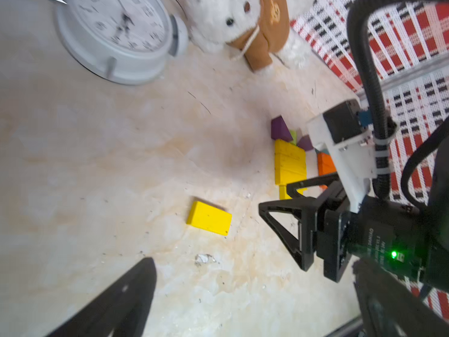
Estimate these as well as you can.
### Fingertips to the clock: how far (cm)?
26.9

